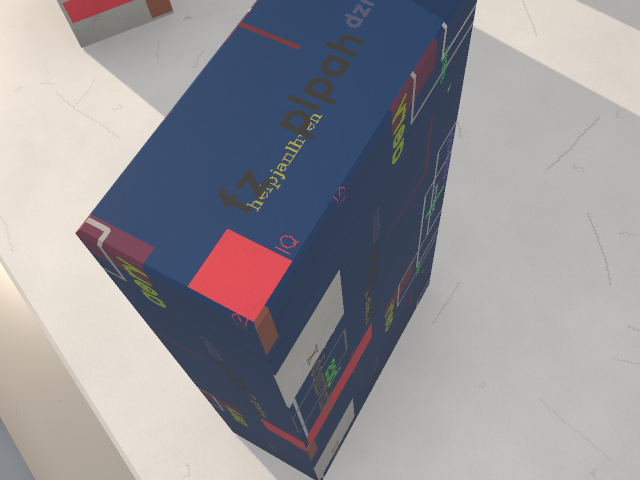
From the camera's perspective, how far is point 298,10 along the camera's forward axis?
5.90 inches

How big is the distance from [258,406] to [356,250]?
2.18 inches

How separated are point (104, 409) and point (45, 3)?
0.221 m

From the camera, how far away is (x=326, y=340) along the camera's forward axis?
17.2 centimetres

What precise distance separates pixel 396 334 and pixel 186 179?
159 mm

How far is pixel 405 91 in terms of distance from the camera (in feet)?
0.459

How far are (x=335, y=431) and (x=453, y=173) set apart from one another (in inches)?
5.20

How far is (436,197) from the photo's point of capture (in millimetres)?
224

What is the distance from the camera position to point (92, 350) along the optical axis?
0.297 m

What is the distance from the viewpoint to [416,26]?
14.6 cm

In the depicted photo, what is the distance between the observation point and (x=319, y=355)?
172mm

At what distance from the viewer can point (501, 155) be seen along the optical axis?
12.79 inches

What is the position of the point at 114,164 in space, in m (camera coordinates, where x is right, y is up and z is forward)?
(-0.094, 0.034, 0.336)

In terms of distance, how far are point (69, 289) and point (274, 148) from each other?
20.3 centimetres

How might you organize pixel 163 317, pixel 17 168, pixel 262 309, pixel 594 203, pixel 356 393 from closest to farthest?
pixel 262 309 → pixel 163 317 → pixel 356 393 → pixel 594 203 → pixel 17 168

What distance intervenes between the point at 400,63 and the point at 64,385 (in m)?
1.231

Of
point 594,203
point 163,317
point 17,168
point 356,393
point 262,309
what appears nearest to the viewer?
point 262,309

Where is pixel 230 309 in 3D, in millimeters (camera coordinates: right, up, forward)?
(-15, -11, 122)

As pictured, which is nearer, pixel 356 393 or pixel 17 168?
pixel 356 393

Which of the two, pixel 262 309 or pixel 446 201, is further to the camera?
pixel 446 201

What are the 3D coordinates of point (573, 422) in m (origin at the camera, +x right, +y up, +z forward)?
(0.093, -0.067, 0.272)

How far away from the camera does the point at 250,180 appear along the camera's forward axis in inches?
5.21
